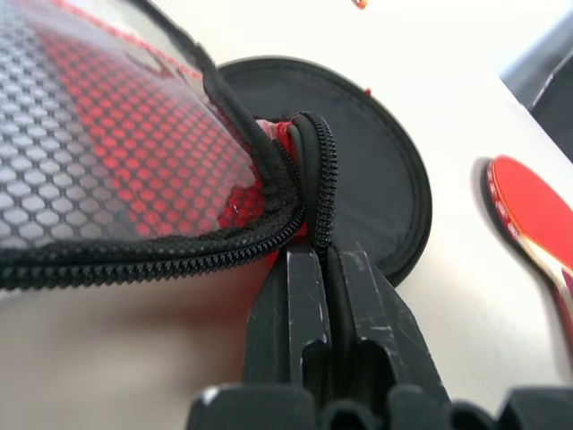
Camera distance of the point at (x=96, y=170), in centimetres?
About 9.4 centimetres
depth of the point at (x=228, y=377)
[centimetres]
About 14.6 centimetres
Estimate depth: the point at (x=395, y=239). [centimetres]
About 21.5 centimetres
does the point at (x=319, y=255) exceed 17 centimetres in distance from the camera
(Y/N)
N
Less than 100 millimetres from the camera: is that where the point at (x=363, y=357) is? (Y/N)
Y
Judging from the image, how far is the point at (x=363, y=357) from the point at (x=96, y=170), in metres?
About 0.082 metres
